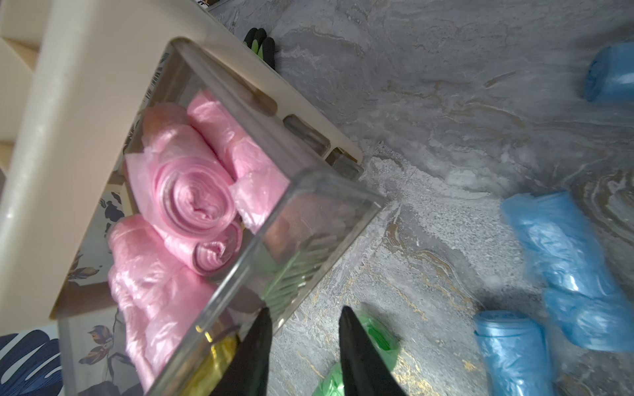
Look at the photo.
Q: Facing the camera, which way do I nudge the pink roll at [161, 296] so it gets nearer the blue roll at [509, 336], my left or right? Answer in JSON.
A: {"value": "left"}
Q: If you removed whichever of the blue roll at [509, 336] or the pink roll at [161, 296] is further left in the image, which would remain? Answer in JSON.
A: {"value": "the blue roll"}
